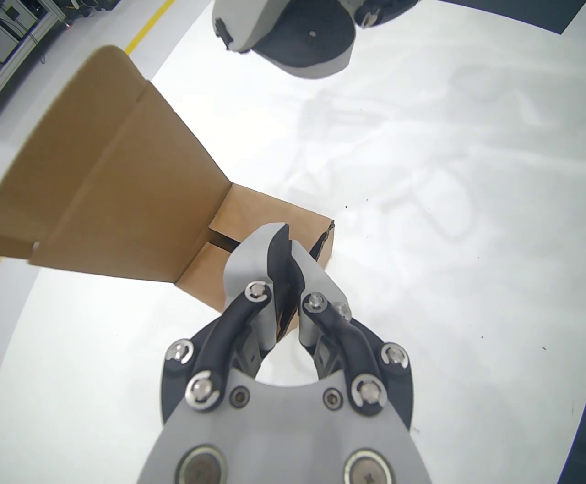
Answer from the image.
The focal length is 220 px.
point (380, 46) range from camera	10 in
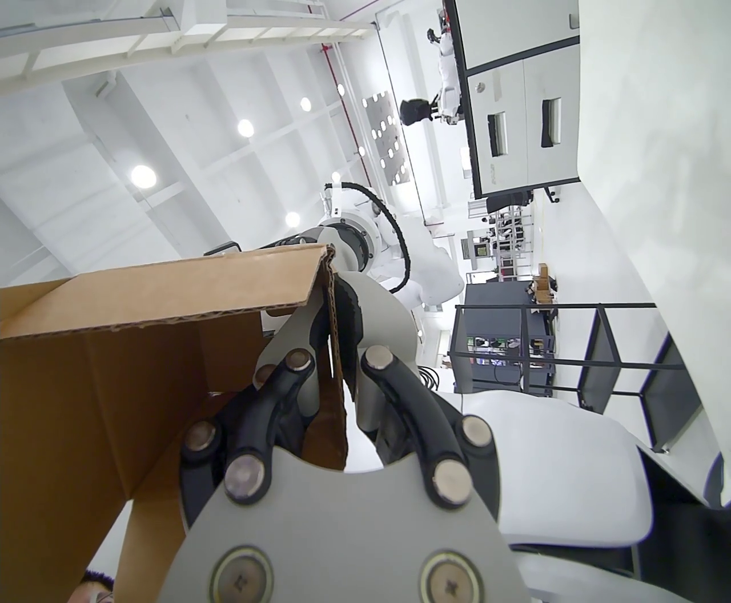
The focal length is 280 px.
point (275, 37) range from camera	193 in
